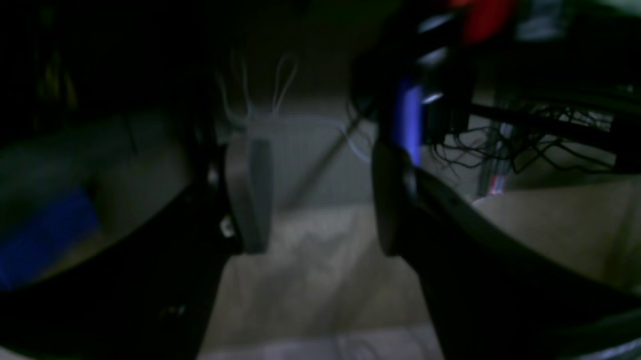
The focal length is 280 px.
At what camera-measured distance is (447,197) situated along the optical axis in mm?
75
